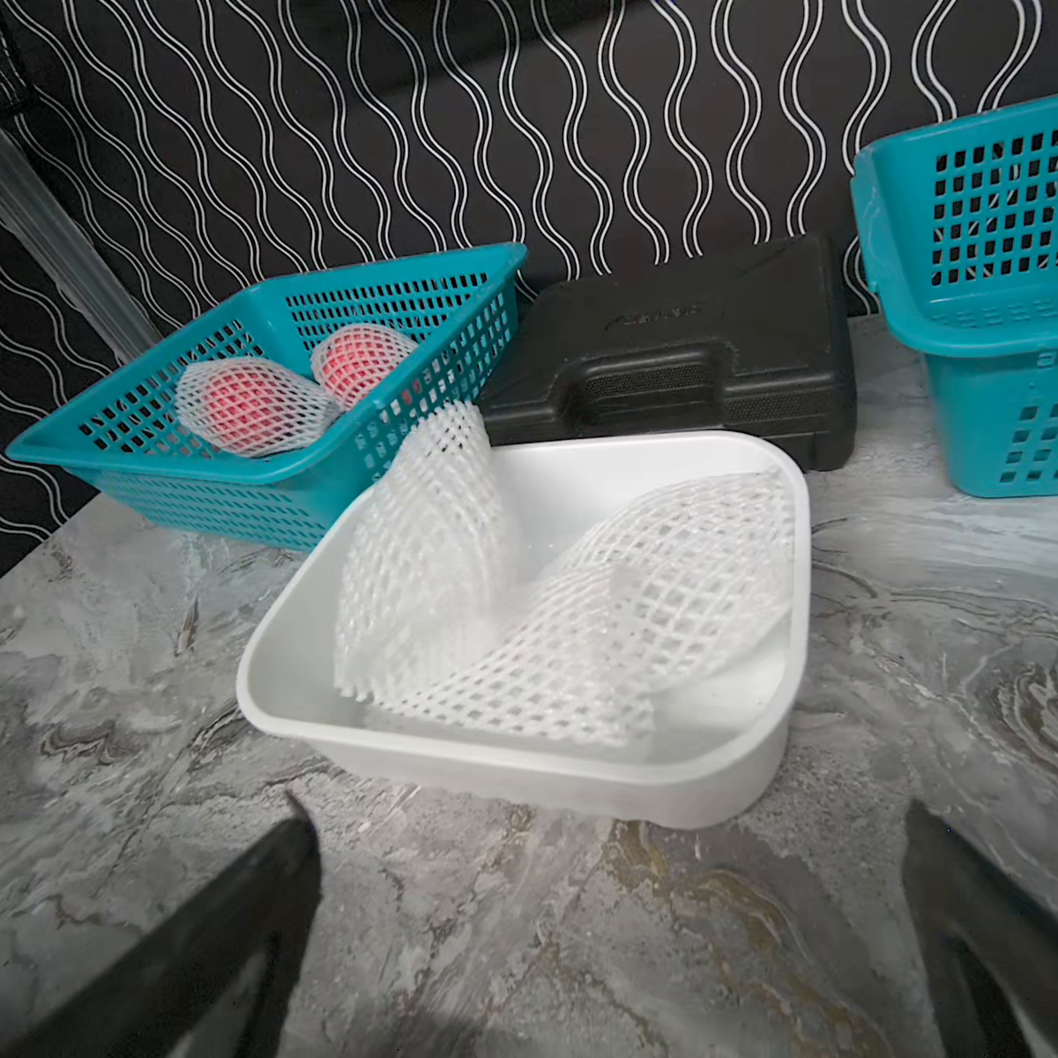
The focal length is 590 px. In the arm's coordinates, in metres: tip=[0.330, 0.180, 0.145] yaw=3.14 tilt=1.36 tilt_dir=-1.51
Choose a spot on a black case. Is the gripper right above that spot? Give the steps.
Black case: at (674, 368)
Where the gripper would land: below the image
Offset right in the image ≈ 0.016 m
Offset up in the image ≈ 0.290 m
Image right, in the arm's axes = (cos(yaw), sin(yaw)) = (cos(3.14), sin(3.14)) = (-1.000, 0.002)
Image up, in the arm's axes = (-sin(yaw), cos(yaw)) = (-0.002, -1.000)
Move = offset right * image right + offset up * image up = 0.016 * (-1.000, 0.002) + 0.290 * (-0.002, -1.000) = (-0.017, -0.290) m
Goal = tip + move = (0.330, 0.180) + (-0.017, -0.290) = (0.313, -0.110) m
Distance to move = sqrt((-0.017)^2 + (-0.290)^2) = 0.290 m
Lined up (within 0.02 m)? 0.290 >= 0.02, so no
